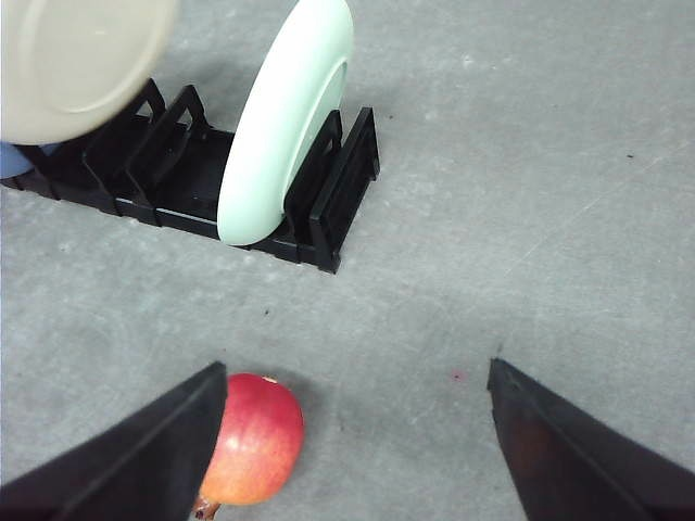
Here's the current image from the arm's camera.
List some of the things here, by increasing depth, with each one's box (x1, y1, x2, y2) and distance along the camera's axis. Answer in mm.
red pomegranate: [193, 373, 304, 520], 284 mm
black dish rack: [1, 79, 380, 272], 443 mm

